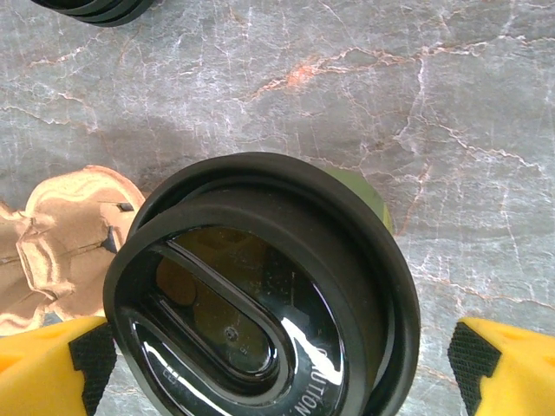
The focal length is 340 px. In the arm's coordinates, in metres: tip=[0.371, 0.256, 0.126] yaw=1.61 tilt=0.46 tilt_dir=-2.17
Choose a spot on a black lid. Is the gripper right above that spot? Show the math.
Black lid: pixel (260, 277)
Going straight down, the gripper lands at: (282, 332)
Error right in the image ≈ -0.001 m
Error up in the image ≈ 0.021 m
Image right, in the arm's axes = (cos(yaw), sin(yaw)) = (cos(1.61), sin(1.61)) = (-0.039, 0.999)
Image up, in the arm's axes = (-sin(yaw), cos(yaw)) = (-0.999, -0.039)
Move = error right × image right + error up × image up = -0.001 × (-0.039, 0.999) + 0.021 × (-0.999, -0.039) = (-0.021, -0.002) m
Target = tip + move = (0.371, 0.256) + (-0.021, -0.002) = (0.350, 0.254) m
Distance to move = √((-0.021)² + (-0.002)²) = 0.021 m
Lined up (within 0.02 m)? 0.021 ≥ 0.02, so no
